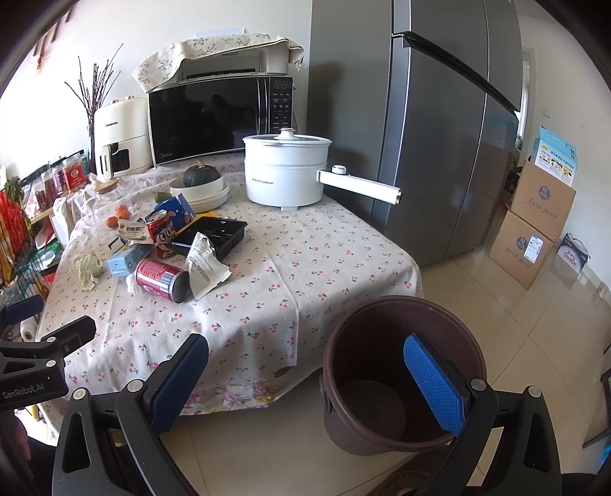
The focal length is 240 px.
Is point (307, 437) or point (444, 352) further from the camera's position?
point (307, 437)

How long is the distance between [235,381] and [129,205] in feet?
2.06

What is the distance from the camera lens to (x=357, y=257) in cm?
42.0

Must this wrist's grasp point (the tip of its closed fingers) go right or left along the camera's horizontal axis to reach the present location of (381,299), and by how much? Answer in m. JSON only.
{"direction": "right", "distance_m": 0.123}

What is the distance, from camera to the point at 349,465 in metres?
0.37

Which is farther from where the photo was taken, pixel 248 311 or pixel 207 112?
pixel 207 112

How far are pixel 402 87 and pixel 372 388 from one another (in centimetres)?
72.0

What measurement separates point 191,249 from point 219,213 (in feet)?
0.77

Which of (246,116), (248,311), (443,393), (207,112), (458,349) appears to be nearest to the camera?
(443,393)

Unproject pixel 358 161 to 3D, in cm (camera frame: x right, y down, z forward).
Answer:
(16.1, -33.6, 67.0)

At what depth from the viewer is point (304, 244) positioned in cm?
44.9

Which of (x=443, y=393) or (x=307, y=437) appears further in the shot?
(x=307, y=437)

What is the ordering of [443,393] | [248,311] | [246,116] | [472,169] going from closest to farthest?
1. [443,393]
2. [248,311]
3. [246,116]
4. [472,169]

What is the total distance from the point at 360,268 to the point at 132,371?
39.4 cm

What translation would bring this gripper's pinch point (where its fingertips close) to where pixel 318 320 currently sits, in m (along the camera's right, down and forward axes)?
(0.016, 0.042, 0.218)

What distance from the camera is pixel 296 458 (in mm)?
384

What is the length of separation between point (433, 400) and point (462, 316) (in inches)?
32.45

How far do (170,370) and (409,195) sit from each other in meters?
0.68

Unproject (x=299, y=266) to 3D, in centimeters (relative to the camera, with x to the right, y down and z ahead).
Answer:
(-1.2, -0.2, 38.9)

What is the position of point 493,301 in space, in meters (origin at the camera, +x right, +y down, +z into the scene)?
(0.794, 0.142, 0.762)

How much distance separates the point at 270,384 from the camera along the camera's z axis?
0.37 meters

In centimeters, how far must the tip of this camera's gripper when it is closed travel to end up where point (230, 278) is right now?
25.6

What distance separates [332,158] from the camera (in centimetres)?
80.6

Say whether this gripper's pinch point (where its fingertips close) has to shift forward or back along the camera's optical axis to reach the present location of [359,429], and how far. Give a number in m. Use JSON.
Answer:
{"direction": "forward", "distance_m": 0.085}

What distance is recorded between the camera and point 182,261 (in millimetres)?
401

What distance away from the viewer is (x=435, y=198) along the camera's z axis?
65.6 centimetres

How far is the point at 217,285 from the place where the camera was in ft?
1.11
